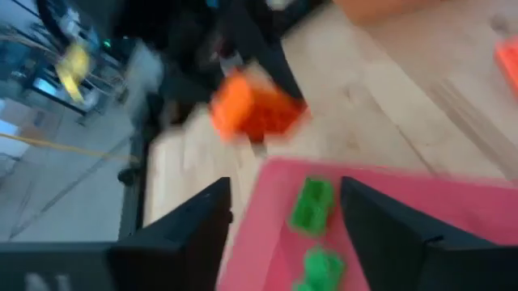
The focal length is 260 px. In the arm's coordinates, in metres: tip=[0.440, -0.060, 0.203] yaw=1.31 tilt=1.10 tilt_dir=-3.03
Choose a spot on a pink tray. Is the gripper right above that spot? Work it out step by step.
Pink tray: pixel (477, 207)
Going straight down, the gripper lands at: (398, 271)
Error right in the image ≈ 0.079 m
Error up in the image ≈ 0.042 m
Image right, in the arm's axes = (cos(yaw), sin(yaw)) = (cos(1.31), sin(1.31)) = (0.258, 0.966)
Image up, in the arm's axes = (-sin(yaw), cos(yaw)) = (-0.966, 0.258)
Move = error right × image right + error up × image up = 0.079 × (0.258, 0.966) + 0.042 × (-0.966, 0.258) = (-0.020, 0.087) m
New position = tip + move = (0.440, -0.060) + (-0.020, 0.087) = (0.420, 0.027) m
Distance to move = √((-0.020)² + 0.087²) = 0.089 m
Lined up (within 0.02 m)? 0.089 ≥ 0.02, so no
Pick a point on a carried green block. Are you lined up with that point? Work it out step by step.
Carried green block: pixel (324, 266)
Going straight down, the gripper lands at: (398, 271)
Error right in the image ≈ -0.056 m
Error up in the image ≈ 0.006 m
Image right, in the arm's axes = (cos(yaw), sin(yaw)) = (cos(1.31), sin(1.31)) = (0.258, 0.966)
Image up, in the arm's axes = (-sin(yaw), cos(yaw)) = (-0.966, 0.258)
Move = error right × image right + error up × image up = -0.056 × (0.258, 0.966) + 0.006 × (-0.966, 0.258) = (-0.020, -0.053) m
New position = tip + move = (0.440, -0.060) + (-0.020, -0.053) = (0.420, -0.113) m
Distance to move = √((-0.020)² + (-0.053)²) = 0.057 m
Lined up (within 0.02 m)? 0.057 ≥ 0.02, so no
